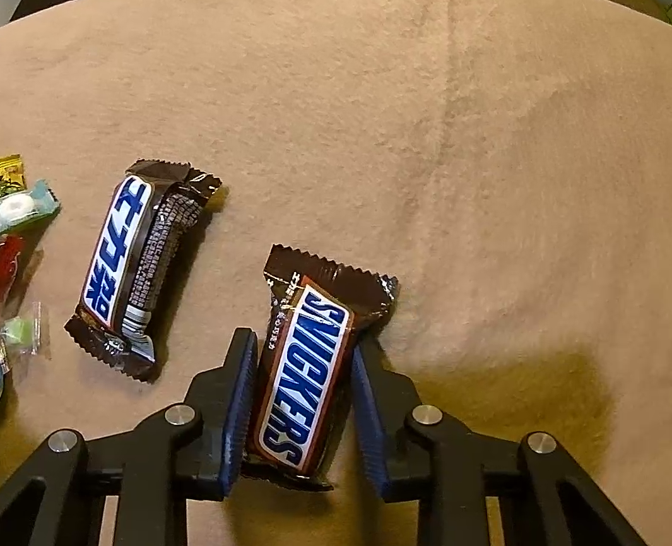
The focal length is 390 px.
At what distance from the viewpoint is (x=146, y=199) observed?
11.6cm

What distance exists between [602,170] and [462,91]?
0.066m

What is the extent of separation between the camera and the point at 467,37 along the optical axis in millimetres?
134

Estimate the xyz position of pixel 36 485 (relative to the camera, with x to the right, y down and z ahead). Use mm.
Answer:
(-55, 43, 49)

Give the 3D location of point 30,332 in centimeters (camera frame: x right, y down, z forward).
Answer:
(-13.1, 2.9, 12.9)

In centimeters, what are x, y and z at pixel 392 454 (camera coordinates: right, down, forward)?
(1.2, 3.8, 7.4)

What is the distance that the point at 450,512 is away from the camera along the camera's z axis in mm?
55

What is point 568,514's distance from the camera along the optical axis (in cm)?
5.5

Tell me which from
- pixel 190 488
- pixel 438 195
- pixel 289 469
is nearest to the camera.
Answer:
pixel 190 488

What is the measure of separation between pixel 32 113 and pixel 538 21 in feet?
0.848

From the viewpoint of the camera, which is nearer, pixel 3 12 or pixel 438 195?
pixel 438 195

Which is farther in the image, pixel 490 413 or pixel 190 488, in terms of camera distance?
pixel 490 413

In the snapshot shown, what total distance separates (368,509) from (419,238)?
9.5 centimetres

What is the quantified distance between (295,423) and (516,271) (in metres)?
0.087

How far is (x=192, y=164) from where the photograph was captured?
136 mm

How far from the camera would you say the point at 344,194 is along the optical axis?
0.429 ft

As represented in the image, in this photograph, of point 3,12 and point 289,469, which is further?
point 3,12

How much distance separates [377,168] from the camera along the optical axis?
13.1 cm

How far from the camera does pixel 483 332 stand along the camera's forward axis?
0.122 metres

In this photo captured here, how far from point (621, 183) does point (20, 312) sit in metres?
0.266

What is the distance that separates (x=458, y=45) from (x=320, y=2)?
0.063m

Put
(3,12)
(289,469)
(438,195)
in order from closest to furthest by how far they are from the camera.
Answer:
1. (289,469)
2. (438,195)
3. (3,12)

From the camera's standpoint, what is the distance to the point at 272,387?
0.110 metres
